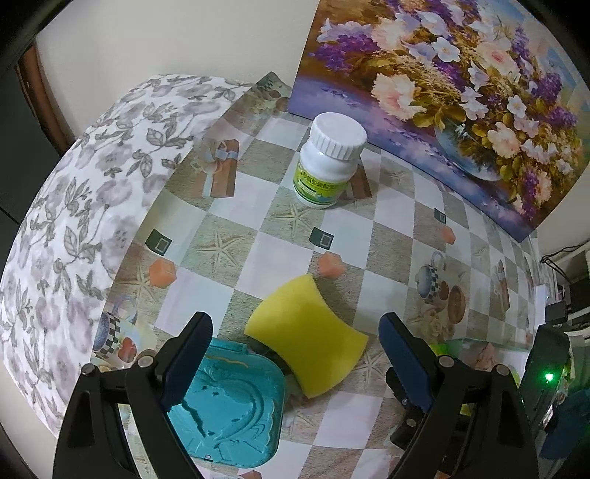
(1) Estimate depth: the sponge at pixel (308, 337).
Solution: About 7.1 in.
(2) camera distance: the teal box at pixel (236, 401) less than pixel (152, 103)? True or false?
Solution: True.
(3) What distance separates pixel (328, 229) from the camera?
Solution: About 10.1 in.
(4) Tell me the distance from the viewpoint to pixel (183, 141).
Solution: About 10.7 in.
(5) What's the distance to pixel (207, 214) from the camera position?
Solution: About 9.2 in.
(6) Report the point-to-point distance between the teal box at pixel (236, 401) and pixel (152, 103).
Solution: About 18.9 in.
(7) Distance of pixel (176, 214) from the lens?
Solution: About 8.7 in.
